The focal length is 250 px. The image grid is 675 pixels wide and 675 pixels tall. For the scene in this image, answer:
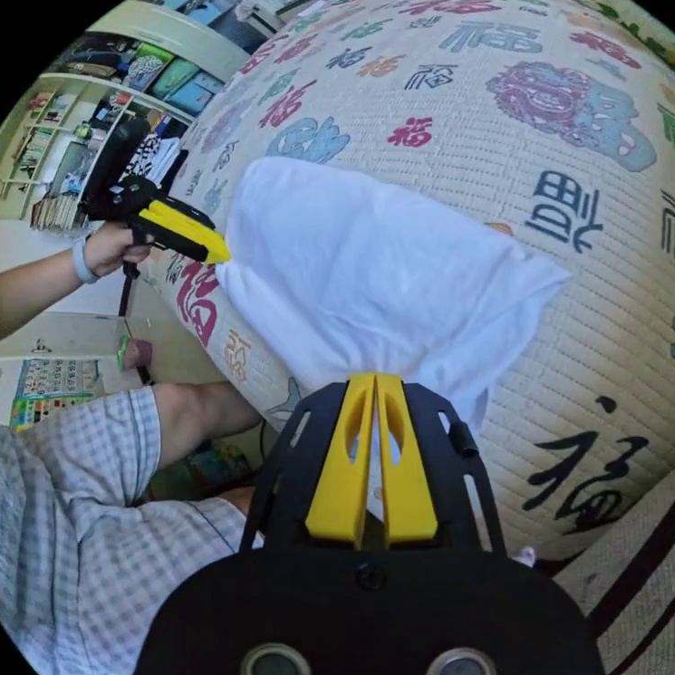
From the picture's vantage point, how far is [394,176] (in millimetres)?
224

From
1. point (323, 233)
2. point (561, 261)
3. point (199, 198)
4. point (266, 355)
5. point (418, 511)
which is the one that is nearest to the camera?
point (418, 511)

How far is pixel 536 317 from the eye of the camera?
0.144 m

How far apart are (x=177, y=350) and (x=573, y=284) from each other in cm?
198.2

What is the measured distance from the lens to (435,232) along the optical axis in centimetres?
17.5

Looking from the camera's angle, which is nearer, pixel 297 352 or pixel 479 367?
pixel 479 367

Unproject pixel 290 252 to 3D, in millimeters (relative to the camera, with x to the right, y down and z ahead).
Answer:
(-47, -83, 246)

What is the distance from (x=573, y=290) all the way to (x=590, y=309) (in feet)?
0.063

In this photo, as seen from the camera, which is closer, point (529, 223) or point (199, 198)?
point (529, 223)

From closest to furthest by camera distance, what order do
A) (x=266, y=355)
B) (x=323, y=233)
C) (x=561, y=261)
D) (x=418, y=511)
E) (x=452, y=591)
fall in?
(x=452, y=591)
(x=418, y=511)
(x=561, y=261)
(x=323, y=233)
(x=266, y=355)

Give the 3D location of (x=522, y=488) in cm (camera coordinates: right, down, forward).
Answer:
(13.9, 11.1, 13.5)

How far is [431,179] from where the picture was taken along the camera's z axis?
0.667 ft

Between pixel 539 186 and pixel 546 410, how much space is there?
0.183 metres

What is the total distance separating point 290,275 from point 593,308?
26.0 cm

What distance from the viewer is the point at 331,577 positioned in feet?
0.122

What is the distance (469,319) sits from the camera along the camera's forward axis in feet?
0.523

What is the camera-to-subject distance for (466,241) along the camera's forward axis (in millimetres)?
164

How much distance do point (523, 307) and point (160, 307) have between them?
2382 mm

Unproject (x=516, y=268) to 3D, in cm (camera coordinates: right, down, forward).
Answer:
(12.1, -5.3, 14.7)

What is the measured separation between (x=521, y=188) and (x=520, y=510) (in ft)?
0.869

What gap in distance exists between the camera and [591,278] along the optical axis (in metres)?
0.128

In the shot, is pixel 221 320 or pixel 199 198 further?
pixel 199 198

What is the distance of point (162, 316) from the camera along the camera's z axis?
72.97 inches
